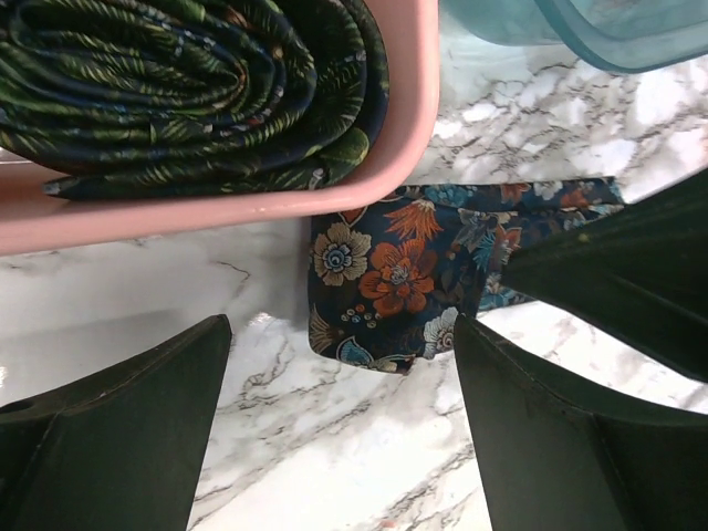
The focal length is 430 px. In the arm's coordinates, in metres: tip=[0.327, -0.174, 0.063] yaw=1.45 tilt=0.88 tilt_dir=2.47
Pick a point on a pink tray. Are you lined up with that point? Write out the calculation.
Pink tray: pixel (38, 221)
Going straight down, the gripper lands at: (322, 317)
Error right in the image ≈ -0.078 m
Error up in the image ≈ 0.039 m
Image right, in the arm's axes = (cos(yaw), sin(yaw)) = (cos(1.45), sin(1.45)) = (0.121, 0.993)
Image up, in the arm's axes = (-sin(yaw), cos(yaw)) = (-0.993, 0.121)
Move = error right · image right + error up · image up = -0.078 · (0.121, 0.993) + 0.039 · (-0.993, 0.121) = (-0.048, -0.073) m
New position = tip + move = (0.327, -0.174) + (-0.048, -0.073) = (0.279, -0.247) m
Distance to move = √((-0.048)² + (-0.073)²) = 0.087 m
Lined up (within 0.02 m)? 0.087 ≥ 0.02, so no
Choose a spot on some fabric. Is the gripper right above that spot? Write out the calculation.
Fabric: pixel (144, 99)
Going straight down, the gripper lands at: (322, 317)
Error right in the image ≈ -0.057 m
Error up in the image ≈ 0.066 m
Image right, in the arm's axes = (cos(yaw), sin(yaw)) = (cos(1.45), sin(1.45)) = (0.121, 0.993)
Image up, in the arm's axes = (-sin(yaw), cos(yaw)) = (-0.993, 0.121)
Move = error right · image right + error up · image up = -0.057 · (0.121, 0.993) + 0.066 · (-0.993, 0.121) = (-0.072, -0.049) m
New position = tip + move = (0.327, -0.174) + (-0.072, -0.049) = (0.255, -0.223) m
Distance to move = √((-0.072)² + (-0.049)²) = 0.087 m
Lined up (within 0.02 m)? 0.087 ≥ 0.02, so no
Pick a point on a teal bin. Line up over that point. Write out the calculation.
Teal bin: pixel (621, 35)
Going straight down, the gripper lands at: (322, 317)
Error right in the image ≈ 0.103 m
Error up in the image ≈ 0.102 m
Image right, in the arm's axes = (cos(yaw), sin(yaw)) = (cos(1.45), sin(1.45)) = (0.121, 0.993)
Image up, in the arm's axes = (-sin(yaw), cos(yaw)) = (-0.993, 0.121)
Move = error right · image right + error up · image up = 0.103 · (0.121, 0.993) + 0.102 · (-0.993, 0.121) = (-0.089, 0.115) m
New position = tip + move = (0.327, -0.174) + (-0.089, 0.115) = (0.238, -0.059) m
Distance to move = √((-0.089)² + 0.115²) = 0.145 m
Lined up before the move (within 0.02 m)? 0.145 ≥ 0.02, so no
